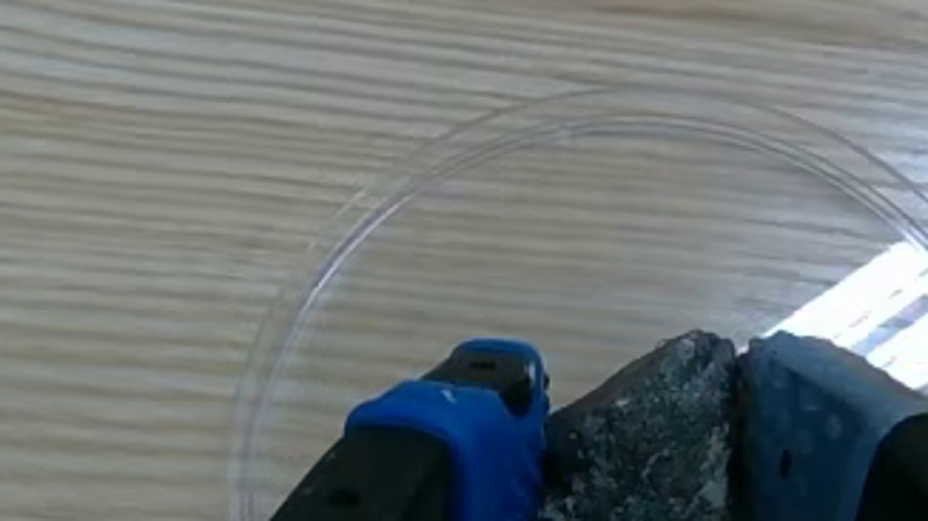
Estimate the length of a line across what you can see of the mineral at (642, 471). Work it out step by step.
Actual span ≈ 2.3 cm
Edges: (544, 466), (726, 476)
Apparent span = √((726 − 544)² + (476 − 466)²) = 182 px
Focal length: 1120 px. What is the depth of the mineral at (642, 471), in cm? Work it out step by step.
Distance = focal length × actual span ÷ apparent span = 1120 × 2.3 ÷ 182 = 14.2 cm
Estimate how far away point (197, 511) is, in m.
0.134
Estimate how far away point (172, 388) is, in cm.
13.8
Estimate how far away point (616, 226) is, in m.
0.142
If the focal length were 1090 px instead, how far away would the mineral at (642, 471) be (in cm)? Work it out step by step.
Distance = focal length × actual span ÷ apparent span = 1090 × 2.3 ÷ 182 = 13.8 cm
